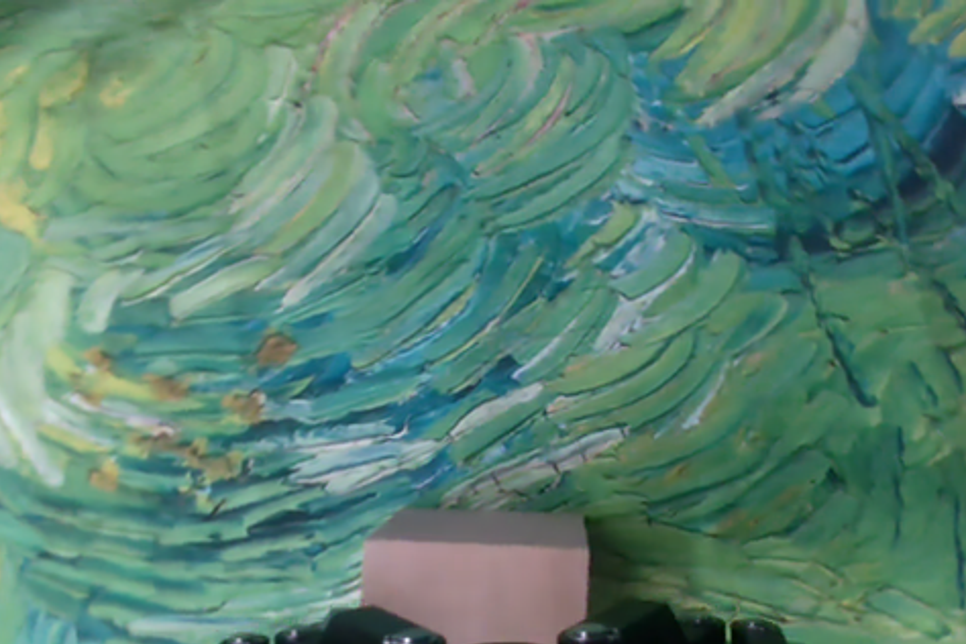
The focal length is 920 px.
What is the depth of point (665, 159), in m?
0.289
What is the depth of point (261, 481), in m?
0.294
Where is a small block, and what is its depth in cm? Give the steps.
Position in the image: (477, 577)
Endpoints: (363, 579), (587, 579)
Apparent size = 587 − 363 = 224 px
True size ≈ 5.7 cm
Depth = focal length × true size / apparent size = 920 × 5.7 / 224 = 23.4 cm
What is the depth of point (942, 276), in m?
0.281
